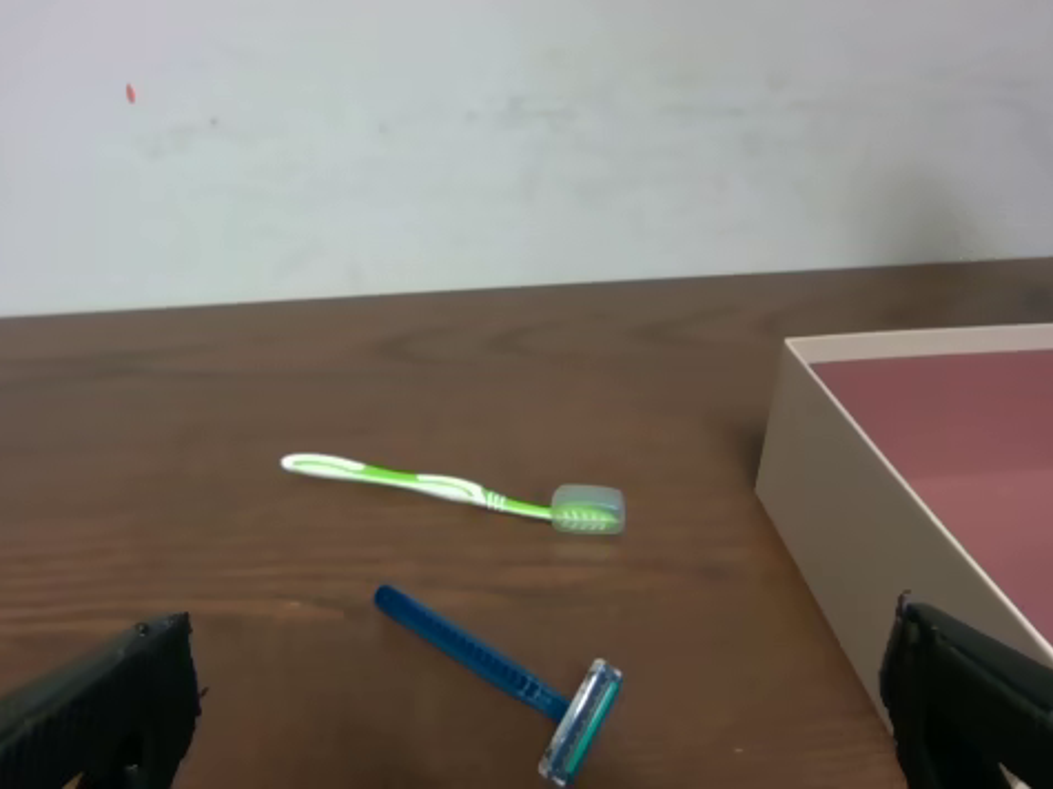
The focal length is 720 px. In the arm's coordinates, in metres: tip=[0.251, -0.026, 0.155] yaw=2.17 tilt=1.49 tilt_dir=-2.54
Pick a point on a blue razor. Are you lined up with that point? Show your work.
Blue razor: pixel (577, 712)
Going straight down, the gripper lands: below the image
Offset right in the image ~ 0.021 m
Offset up in the image ~ 0.098 m
Image right, in the arm's axes = (cos(yaw), sin(yaw)) = (cos(2.17), sin(2.17)) = (-0.564, 0.826)
Image up, in the arm's axes = (-sin(yaw), cos(yaw)) = (-0.826, -0.564)
Move = offset right * image right + offset up * image up = 0.021 * (-0.564, 0.826) + 0.098 * (-0.826, -0.564) = (-0.093, -0.038) m
New position = tip + move = (0.251, -0.026) + (-0.093, -0.038) = (0.158, -0.064) m
Distance to move = sqrt((-0.093)**2 + (-0.038)**2) = 0.100 m
Lined up (within 0.02 m)? 0.100 >= 0.02, so no
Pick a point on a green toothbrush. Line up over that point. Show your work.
Green toothbrush: pixel (588, 508)
Going straight down, the gripper lands: below the image
Offset right in the image ~ 0.032 m
Offset up in the image ~ 0.212 m
Image right, in the arm's axes = (cos(yaw), sin(yaw)) = (cos(2.17), sin(2.17)) = (-0.564, 0.826)
Image up, in the arm's axes = (-sin(yaw), cos(yaw)) = (-0.826, -0.564)
Move = offset right * image right + offset up * image up = 0.032 * (-0.564, 0.826) + 0.212 * (-0.826, -0.564) = (-0.193, -0.093) m
New position = tip + move = (0.251, -0.026) + (-0.193, -0.093) = (0.058, -0.119) m
Distance to move = sqrt((-0.193)**2 + (-0.093)**2) = 0.214 m
Lined up already (within 0.02 m)? 0.214 >= 0.02, so no
